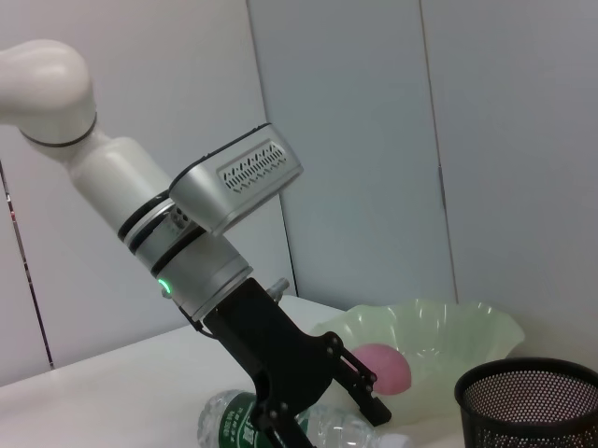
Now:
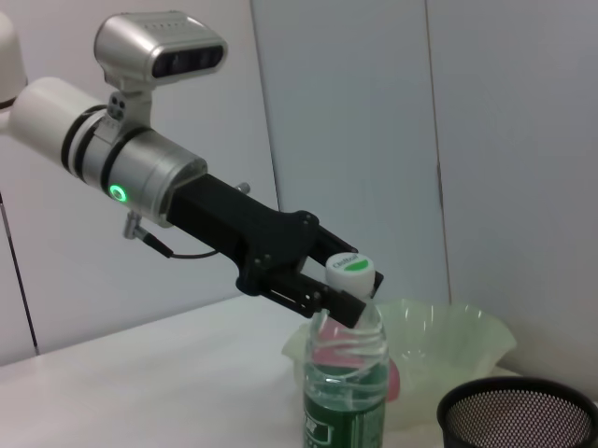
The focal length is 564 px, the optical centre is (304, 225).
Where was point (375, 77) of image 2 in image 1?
[375, 85]
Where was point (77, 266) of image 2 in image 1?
[90, 281]
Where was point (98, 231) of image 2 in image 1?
[110, 247]
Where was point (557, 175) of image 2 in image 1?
[556, 170]
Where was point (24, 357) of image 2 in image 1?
[40, 372]
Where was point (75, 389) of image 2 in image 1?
[94, 400]
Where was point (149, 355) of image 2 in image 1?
[164, 365]
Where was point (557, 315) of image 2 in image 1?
[563, 305]
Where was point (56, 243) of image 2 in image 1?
[70, 259]
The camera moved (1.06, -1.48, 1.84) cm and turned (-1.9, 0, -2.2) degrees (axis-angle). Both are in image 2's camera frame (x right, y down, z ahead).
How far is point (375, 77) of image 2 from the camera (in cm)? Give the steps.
Match in image 1: (375, 85)
Lens distortion: small
Corrected for the turn = (375, 85) rotated by (1.9, 0, 2.2) degrees = (381, 68)
Shift in y = 68 - 77 = -9 px, too small to triangulate
Estimated depth ≈ 66.1 cm
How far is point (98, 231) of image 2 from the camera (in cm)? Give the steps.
Match in image 1: (110, 247)
Lens distortion: small
Corrected for the turn = (110, 247) rotated by (1.9, 0, 2.2) degrees = (110, 221)
Shift in x = 110 - 98 = 12 px
Pixels from centre = 110 - 304 = -194 px
Depth = (focal length · move right - pixels from centre · move ahead) / shift = (564 · 1.06 - (-194) · 1.84) / 12 = (597.84 - (-356.96)) / 12 = 954.8 / 12 = 79.6 cm
